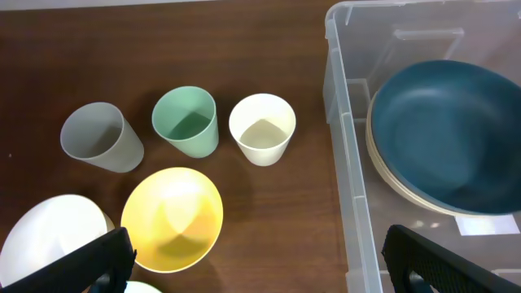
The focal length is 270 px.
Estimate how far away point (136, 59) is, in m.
0.467
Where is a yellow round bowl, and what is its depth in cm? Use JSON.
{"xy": [173, 219], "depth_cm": 34.7}
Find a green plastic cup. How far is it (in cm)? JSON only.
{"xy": [187, 120], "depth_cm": 38.3}
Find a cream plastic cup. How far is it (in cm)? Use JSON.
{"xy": [262, 129], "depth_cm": 38.2}
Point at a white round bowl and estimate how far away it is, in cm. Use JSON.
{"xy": [49, 236], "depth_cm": 33.3}
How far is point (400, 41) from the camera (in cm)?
34.1
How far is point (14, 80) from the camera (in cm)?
45.7
